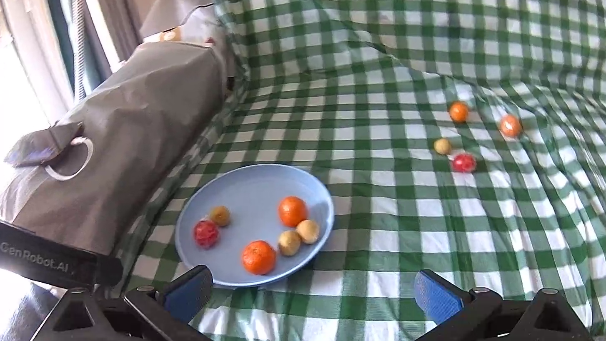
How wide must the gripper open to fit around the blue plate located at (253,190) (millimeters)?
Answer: 199mm
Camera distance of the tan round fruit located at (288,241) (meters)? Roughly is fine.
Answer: 0.34m
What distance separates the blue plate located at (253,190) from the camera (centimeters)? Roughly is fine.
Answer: 43cm
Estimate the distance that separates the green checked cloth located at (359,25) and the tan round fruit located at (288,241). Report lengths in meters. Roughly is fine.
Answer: 0.51m
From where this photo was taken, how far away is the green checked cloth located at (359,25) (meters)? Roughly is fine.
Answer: 0.59m
